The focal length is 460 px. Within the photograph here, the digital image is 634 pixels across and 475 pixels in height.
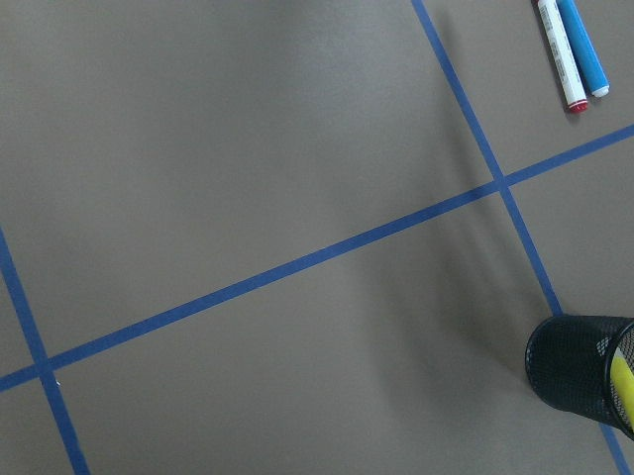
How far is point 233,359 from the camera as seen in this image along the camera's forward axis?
0.36 metres

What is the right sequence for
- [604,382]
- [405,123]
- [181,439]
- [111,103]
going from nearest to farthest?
[604,382]
[181,439]
[111,103]
[405,123]

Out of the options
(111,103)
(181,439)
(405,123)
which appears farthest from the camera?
(405,123)

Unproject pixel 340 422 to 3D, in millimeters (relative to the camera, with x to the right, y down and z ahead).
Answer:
(19, 146, 367)

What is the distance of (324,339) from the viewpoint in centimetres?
37.4

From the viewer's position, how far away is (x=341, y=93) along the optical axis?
15.86 inches

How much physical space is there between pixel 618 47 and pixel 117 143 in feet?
1.57

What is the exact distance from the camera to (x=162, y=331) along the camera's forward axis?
1.173ft

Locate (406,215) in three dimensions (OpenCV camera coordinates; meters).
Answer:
(0.077, -0.021, 0.397)

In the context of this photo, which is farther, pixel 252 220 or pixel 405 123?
pixel 405 123

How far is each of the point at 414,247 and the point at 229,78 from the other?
214 millimetres

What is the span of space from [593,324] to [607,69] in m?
0.26

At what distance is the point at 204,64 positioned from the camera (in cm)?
38.9

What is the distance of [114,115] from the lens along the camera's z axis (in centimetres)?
37.3

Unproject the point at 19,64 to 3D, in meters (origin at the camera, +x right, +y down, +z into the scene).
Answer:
(-0.239, -0.141, 0.368)

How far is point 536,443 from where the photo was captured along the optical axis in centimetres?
38.7

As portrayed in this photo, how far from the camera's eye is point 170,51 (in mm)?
387

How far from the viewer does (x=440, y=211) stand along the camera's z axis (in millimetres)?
401

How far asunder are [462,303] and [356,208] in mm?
122

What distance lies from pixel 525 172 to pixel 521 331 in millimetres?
142

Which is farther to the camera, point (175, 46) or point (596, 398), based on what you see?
point (175, 46)

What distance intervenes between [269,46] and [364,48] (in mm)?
84

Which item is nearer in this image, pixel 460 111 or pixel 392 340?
pixel 392 340
